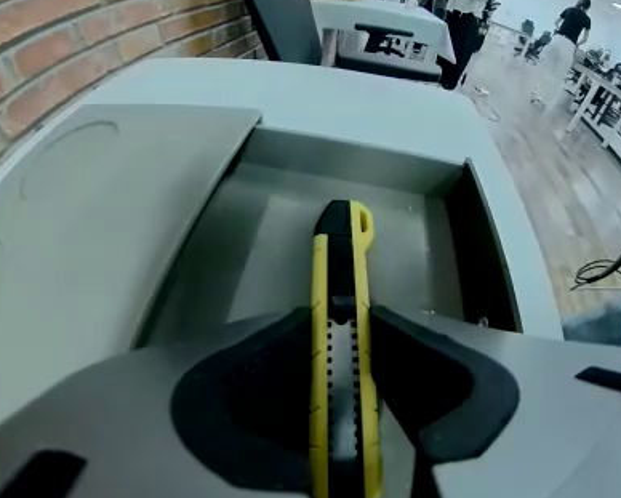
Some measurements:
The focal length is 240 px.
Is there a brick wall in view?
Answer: Yes, there is a brick wall at the upper left.
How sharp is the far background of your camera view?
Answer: Somewhat blurry, with little fine detail
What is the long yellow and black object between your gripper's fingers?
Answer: A utility knife
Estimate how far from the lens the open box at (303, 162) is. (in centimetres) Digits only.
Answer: 15.2
